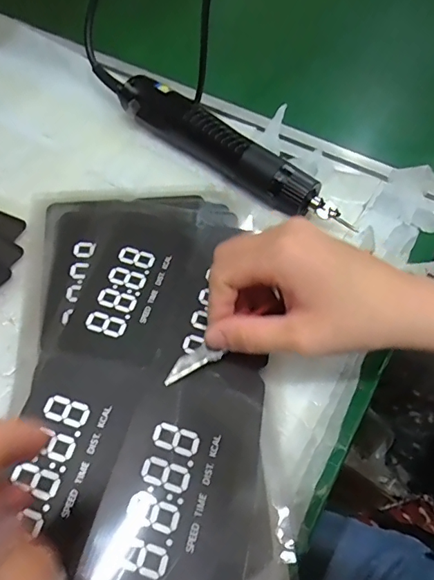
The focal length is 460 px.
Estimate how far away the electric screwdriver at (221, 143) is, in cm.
38.8
